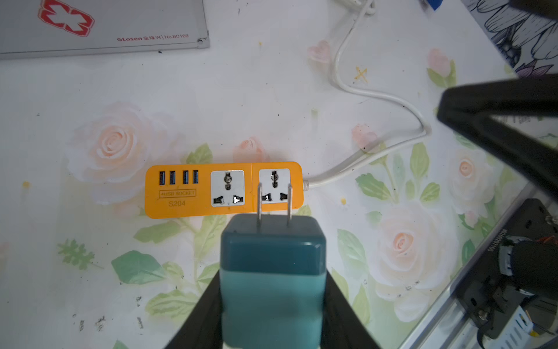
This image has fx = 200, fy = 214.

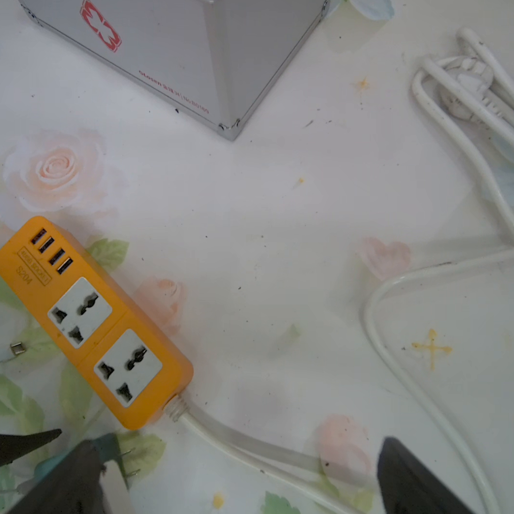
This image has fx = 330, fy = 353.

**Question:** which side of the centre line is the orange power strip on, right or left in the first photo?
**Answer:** left

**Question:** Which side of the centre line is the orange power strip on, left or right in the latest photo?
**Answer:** left

